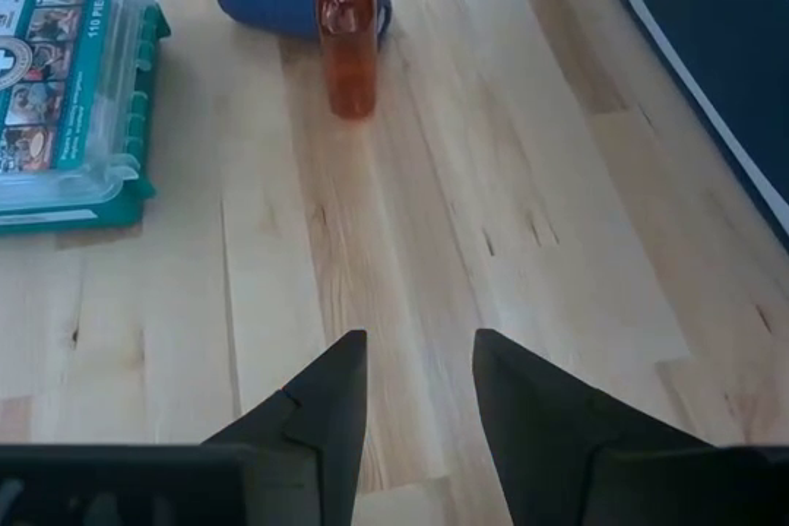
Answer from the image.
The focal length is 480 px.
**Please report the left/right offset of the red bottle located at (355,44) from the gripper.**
From here, 0.020 m left.

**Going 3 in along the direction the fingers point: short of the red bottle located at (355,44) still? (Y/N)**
Y

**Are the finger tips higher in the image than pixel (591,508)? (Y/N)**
Y.

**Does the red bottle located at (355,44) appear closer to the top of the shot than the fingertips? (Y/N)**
Y.

